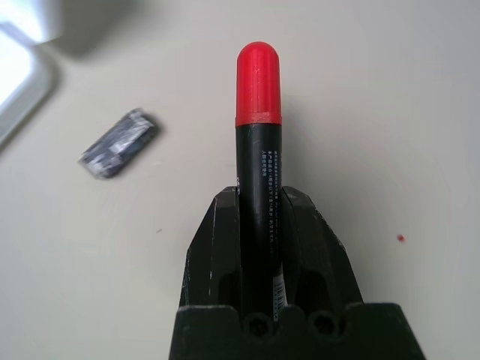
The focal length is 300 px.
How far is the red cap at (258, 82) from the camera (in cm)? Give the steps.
Physical size: about 3.0 cm
Opposite edges: (258, 42), (258, 122)
Size in pixels = 122 - 42 = 80 px
Depth = focal length * physical size / size in pixels = 300 * 3.0 / 80 = 11.2 cm
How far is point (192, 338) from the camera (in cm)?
5.7
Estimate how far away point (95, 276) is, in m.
0.165
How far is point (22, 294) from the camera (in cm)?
16.1
